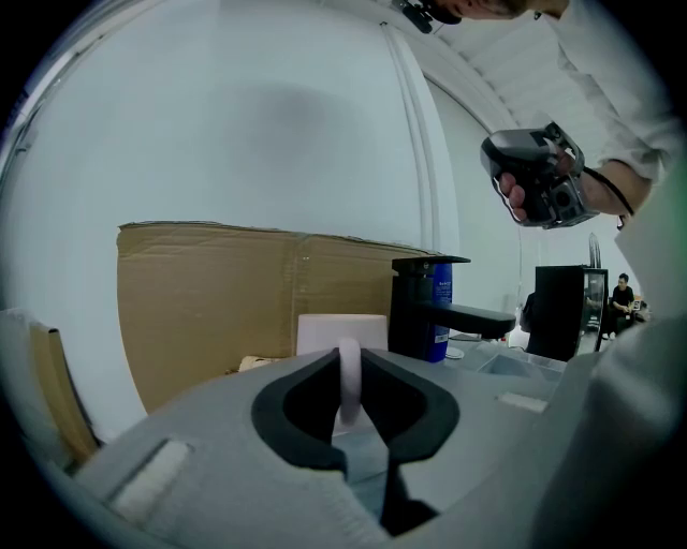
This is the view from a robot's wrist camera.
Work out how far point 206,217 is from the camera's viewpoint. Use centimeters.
I'd estimate 19.8 cm.

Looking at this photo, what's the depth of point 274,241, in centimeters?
Close to 21.4 cm.

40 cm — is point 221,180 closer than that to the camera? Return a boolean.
true

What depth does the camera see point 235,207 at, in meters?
Roughly 0.215 m from the viewpoint.

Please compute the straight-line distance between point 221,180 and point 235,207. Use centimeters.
The distance is about 5.7 cm.

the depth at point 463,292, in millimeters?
Approximately 735 mm.

